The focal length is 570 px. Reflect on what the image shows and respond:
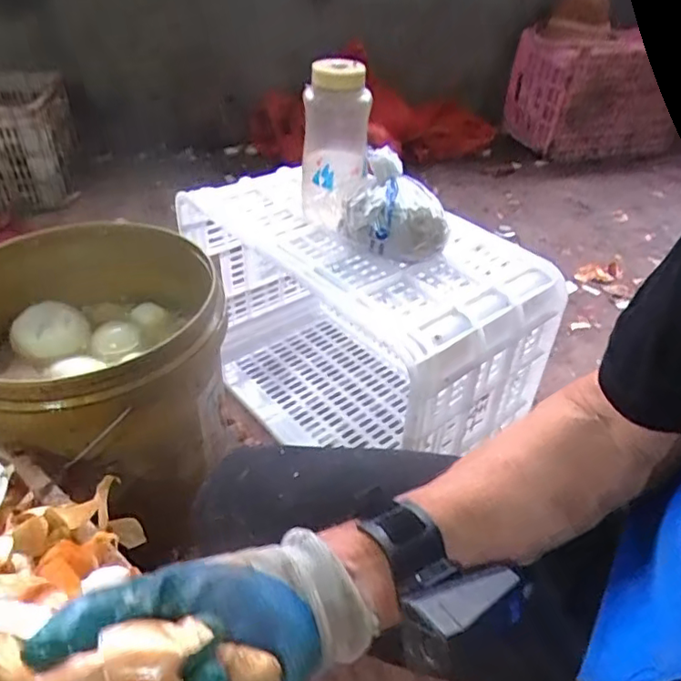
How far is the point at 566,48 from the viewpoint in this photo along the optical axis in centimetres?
177.6

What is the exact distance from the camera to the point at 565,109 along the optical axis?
185.1 cm

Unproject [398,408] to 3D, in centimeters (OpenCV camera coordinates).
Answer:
(10.1, 11.9, 100.8)

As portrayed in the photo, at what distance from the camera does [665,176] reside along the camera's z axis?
1.929 metres

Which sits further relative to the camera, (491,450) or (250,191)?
(250,191)

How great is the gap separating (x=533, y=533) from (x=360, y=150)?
0.572 m

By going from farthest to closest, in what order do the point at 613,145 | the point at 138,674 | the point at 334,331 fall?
1. the point at 613,145
2. the point at 334,331
3. the point at 138,674

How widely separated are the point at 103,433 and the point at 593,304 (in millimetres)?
1117

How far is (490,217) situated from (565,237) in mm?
225

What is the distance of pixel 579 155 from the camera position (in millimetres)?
1985

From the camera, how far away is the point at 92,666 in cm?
22.2

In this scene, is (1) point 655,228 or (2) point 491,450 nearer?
(2) point 491,450

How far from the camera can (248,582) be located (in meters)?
0.271

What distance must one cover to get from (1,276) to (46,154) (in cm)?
132.2

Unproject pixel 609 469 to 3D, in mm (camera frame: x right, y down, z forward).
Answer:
(163, 78, 349)

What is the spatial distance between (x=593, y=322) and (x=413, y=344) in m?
0.785

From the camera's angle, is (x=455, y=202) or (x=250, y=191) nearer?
(x=250, y=191)

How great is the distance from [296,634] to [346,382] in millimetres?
799

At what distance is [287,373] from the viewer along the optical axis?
3.556 ft

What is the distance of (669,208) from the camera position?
5.708 ft

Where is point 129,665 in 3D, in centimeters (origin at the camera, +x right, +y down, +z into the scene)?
(-8.2, 12.6, 22.3)

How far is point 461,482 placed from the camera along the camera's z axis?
1.109ft

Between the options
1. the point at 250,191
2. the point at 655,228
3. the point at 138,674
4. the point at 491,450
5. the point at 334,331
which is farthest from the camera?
the point at 655,228
